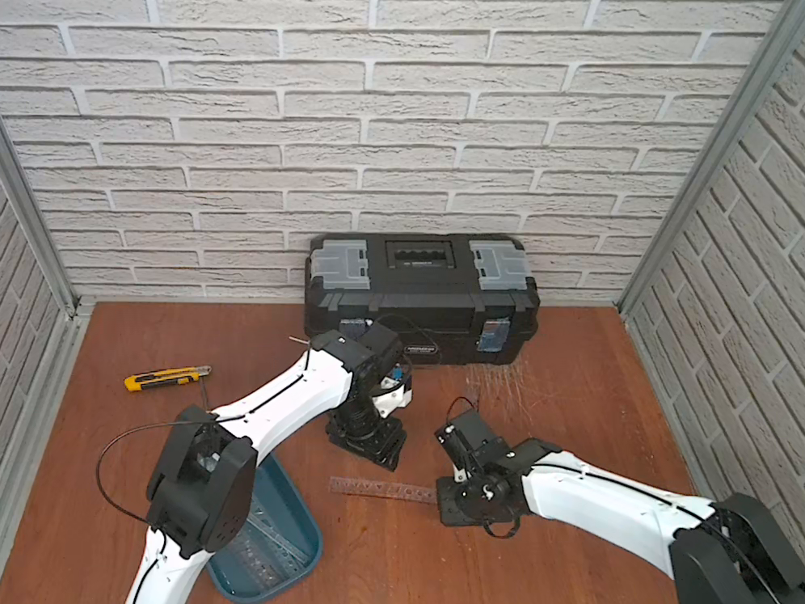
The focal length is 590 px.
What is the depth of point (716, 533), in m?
0.494
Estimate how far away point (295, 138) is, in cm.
98.9
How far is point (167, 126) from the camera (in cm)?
97.1
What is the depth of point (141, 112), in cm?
95.1
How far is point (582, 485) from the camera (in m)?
0.580
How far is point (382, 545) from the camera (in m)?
0.908
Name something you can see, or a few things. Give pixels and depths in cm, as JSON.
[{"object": "black plastic toolbox", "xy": [412, 297], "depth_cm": 99.5}]
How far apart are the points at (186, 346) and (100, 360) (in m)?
0.166
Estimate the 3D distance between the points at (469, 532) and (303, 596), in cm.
27.7
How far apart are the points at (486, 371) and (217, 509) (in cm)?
71.4
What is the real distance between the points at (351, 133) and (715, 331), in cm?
70.2
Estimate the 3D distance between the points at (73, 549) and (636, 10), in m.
1.148
